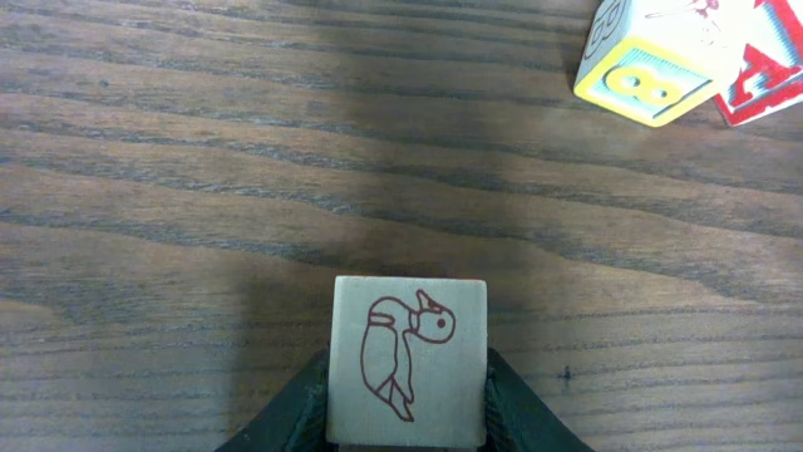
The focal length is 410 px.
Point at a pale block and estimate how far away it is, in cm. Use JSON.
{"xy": [408, 355], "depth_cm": 7.7}
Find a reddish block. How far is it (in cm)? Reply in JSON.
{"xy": [765, 89], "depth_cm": 11.6}
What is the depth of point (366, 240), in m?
0.111
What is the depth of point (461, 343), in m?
0.078
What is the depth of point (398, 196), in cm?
11.4
